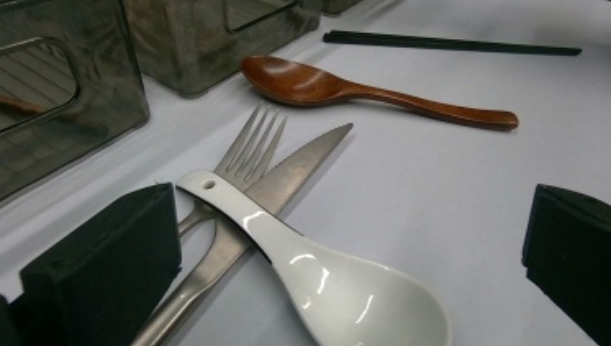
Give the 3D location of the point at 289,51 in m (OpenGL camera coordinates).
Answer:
(-0.012, 0.094, -0.276)

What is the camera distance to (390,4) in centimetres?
35.8

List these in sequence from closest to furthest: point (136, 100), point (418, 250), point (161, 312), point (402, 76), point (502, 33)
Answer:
point (161, 312), point (418, 250), point (136, 100), point (402, 76), point (502, 33)

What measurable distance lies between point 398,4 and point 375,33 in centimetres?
8.3

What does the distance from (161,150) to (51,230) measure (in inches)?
2.43

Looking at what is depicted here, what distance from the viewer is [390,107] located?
23.8 centimetres

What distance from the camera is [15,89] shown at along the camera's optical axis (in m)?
0.21

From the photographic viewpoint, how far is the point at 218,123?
21.2 cm

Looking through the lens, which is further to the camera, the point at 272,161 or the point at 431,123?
the point at 431,123

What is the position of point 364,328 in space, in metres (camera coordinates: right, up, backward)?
(0.021, -0.055, -0.124)

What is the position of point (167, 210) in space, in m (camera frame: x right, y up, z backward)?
(-0.030, -0.008, -0.078)

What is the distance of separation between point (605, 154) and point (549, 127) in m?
0.04

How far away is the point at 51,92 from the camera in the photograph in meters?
0.21

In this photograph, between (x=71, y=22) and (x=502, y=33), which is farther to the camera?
(x=502, y=33)

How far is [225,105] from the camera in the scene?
0.735 feet

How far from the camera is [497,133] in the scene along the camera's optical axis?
228mm

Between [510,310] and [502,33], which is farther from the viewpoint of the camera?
[502,33]

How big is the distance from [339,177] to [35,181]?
0.479 feet

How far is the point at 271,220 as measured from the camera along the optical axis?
152 millimetres

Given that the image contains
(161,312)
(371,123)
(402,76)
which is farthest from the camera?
(402,76)

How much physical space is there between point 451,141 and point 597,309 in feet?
0.54

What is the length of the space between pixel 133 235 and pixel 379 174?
147 mm

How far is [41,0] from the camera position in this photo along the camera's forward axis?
136mm
